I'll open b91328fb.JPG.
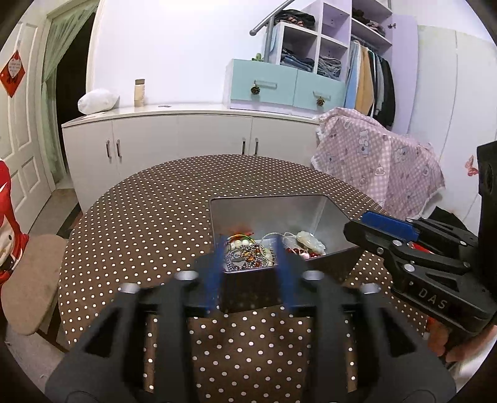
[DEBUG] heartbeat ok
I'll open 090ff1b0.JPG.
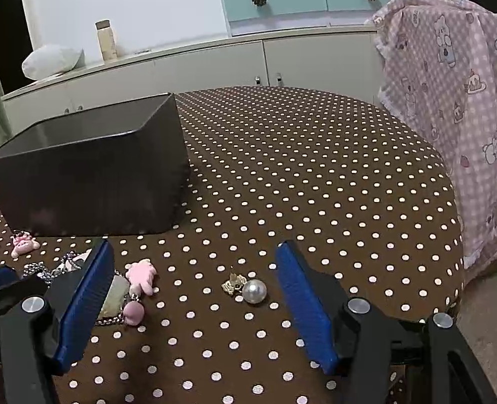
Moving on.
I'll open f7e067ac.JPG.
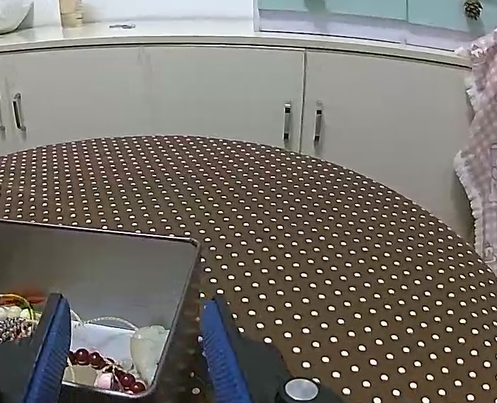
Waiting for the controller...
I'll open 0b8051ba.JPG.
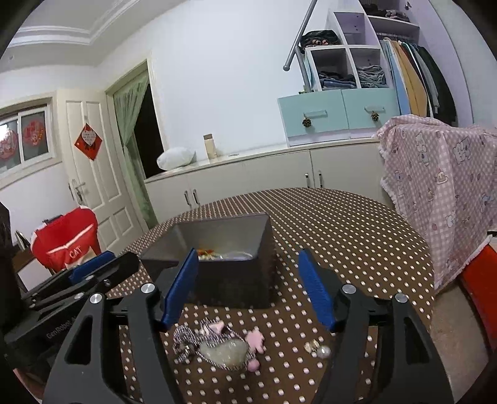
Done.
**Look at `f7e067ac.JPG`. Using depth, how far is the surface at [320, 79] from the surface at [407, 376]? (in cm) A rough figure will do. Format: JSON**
{"estimate_cm": 80}

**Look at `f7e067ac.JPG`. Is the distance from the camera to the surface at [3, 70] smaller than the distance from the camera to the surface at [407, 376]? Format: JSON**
{"estimate": false}

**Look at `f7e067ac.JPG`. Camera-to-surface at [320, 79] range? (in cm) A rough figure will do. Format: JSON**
{"estimate_cm": 93}

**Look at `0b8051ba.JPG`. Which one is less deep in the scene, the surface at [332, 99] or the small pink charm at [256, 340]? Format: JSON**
{"estimate": "small pink charm at [256, 340]"}

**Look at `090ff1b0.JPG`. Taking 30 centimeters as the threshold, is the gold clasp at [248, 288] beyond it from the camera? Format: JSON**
{"estimate": false}

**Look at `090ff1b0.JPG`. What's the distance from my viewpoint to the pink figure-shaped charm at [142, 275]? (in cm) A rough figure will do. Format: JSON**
{"estimate_cm": 15}

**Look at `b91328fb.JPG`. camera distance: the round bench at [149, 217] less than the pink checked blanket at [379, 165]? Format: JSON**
{"estimate": true}

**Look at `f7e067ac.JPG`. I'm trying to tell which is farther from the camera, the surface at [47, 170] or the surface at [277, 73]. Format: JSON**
{"estimate": "surface at [277, 73]"}

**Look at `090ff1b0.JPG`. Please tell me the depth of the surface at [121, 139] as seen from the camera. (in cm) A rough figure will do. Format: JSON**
{"estimate_cm": 15}

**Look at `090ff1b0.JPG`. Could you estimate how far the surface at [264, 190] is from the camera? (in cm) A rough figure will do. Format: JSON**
{"estimate_cm": 21}

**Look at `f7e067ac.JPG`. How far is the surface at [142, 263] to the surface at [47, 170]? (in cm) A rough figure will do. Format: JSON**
{"estimate_cm": 26}

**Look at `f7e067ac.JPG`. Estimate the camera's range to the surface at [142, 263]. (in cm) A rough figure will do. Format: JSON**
{"estimate_cm": 20}

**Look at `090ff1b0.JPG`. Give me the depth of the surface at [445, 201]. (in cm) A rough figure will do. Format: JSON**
{"estimate_cm": 17}

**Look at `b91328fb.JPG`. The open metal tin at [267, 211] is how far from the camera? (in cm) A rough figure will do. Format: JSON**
{"estimate_cm": 21}

